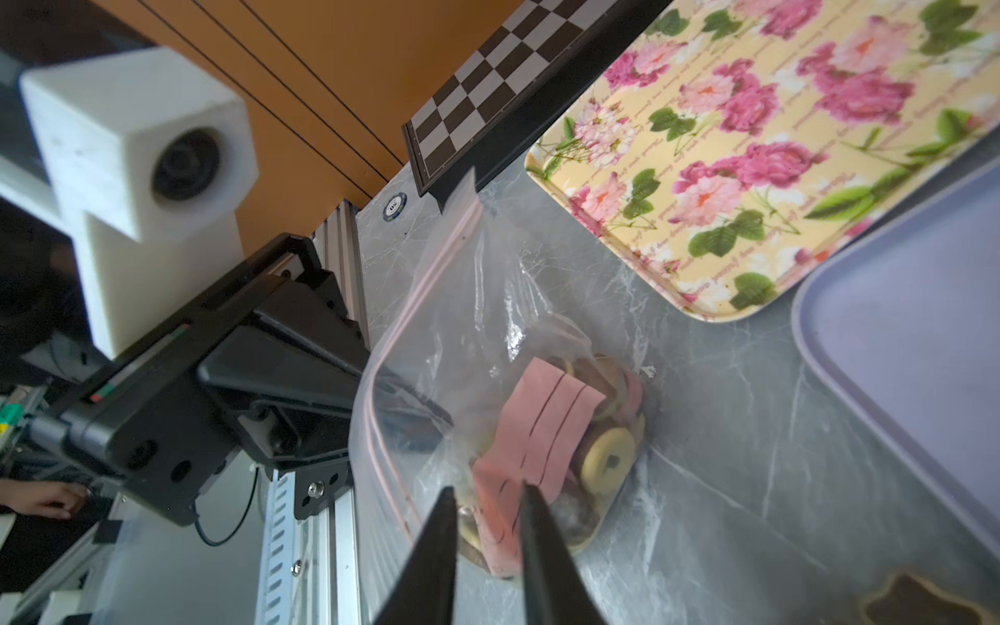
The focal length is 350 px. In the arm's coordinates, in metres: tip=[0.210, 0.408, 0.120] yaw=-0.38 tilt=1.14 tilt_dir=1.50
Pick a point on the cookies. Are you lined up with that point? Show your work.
Cookies: pixel (605, 460)
Going straight down, the gripper lands at: (576, 520)
Error right in the picture ≈ 0.016 m
Error up in the picture ≈ 0.018 m
Picture right, in the arm's axes = (cos(yaw), sin(yaw)) = (cos(-0.38), sin(-0.38)) = (0.929, -0.371)
Picture up, in the arm's axes = (-sin(yaw), cos(yaw)) = (0.371, 0.929)
Move = error right × picture right + error up × picture up = 0.016 × (0.929, -0.371) + 0.018 × (0.371, 0.929) = (0.022, 0.011) m
Goal = tip + move = (0.210, 0.408) + (0.022, 0.011) = (0.232, 0.419) m
Distance to move = √(0.022² + 0.011²) = 0.025 m
Lined up (within 0.02 m)? 0.025 ≥ 0.02, so no
